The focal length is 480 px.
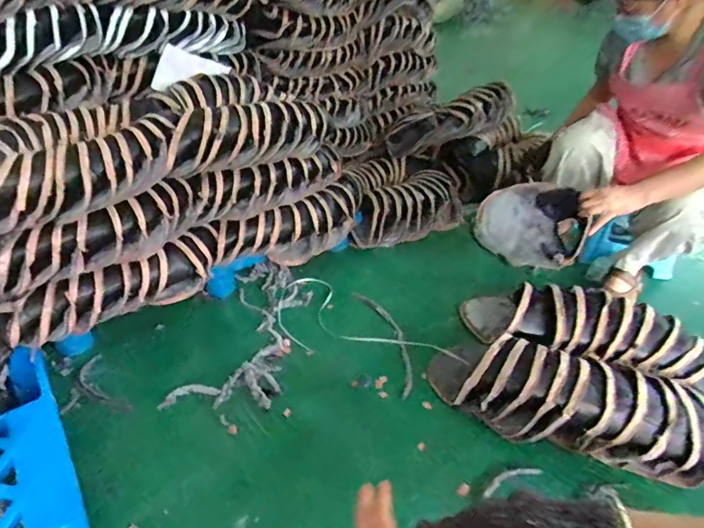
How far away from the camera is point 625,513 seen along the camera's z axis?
38.2cm

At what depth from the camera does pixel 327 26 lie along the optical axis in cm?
178.8

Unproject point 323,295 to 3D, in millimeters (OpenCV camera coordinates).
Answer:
(-90, 95, 1467)

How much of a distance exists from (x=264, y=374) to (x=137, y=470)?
347 mm

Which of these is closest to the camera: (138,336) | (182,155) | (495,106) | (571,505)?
(571,505)

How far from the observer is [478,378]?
110.4 cm

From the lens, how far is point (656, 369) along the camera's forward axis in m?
1.144

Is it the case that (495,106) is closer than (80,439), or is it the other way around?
(80,439)

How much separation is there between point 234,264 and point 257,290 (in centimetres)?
14.3

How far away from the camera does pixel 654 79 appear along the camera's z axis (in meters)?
1.338

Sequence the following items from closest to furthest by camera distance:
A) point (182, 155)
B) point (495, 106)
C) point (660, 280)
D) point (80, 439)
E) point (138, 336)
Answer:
point (80, 439) → point (182, 155) → point (138, 336) → point (660, 280) → point (495, 106)

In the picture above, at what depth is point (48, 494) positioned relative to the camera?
0.825 metres

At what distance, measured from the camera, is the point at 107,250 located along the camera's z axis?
3.568 ft

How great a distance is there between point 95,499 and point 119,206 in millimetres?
627

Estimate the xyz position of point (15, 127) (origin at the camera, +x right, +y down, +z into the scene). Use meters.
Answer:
(-0.801, -0.325, 1.081)

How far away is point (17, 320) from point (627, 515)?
3.727ft

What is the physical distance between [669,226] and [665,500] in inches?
22.62

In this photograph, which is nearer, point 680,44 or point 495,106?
point 680,44

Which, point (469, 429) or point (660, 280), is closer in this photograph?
point (469, 429)

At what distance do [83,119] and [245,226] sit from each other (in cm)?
49.3

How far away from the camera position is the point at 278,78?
1846 millimetres

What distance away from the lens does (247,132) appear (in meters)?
1.246

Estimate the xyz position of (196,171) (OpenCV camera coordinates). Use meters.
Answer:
(-0.403, -0.239, 1.210)
